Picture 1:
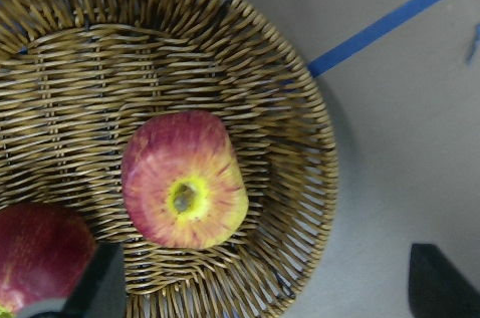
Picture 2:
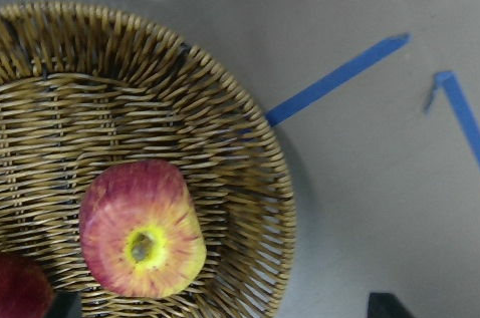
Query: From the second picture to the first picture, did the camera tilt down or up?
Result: down
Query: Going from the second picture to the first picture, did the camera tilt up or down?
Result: down
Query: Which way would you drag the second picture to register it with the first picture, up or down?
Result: up
